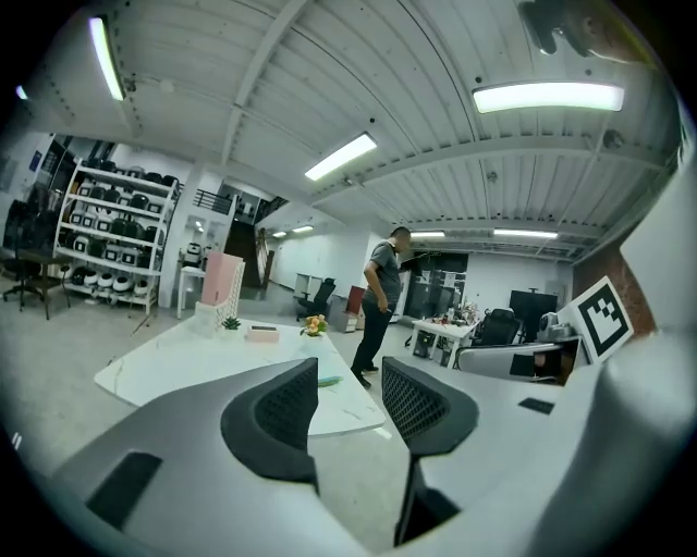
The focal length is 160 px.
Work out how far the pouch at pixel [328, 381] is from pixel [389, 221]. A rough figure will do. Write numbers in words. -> Four hundred thirty-eight centimetres.
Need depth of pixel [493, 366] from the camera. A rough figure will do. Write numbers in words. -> Twelve centimetres.
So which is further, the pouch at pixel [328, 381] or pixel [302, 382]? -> The pouch at pixel [328, 381].
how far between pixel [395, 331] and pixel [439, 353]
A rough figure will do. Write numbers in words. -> One hundred fifty-four centimetres.
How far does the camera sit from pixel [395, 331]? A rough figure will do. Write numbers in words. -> Four hundred twenty centimetres.
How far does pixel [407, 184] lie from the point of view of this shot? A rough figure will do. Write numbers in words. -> Two hundred fifty-three centimetres.
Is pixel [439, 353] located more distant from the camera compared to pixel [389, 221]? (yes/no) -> No.
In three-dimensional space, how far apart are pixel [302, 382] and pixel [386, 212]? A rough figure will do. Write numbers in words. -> Four hundred eleven centimetres.
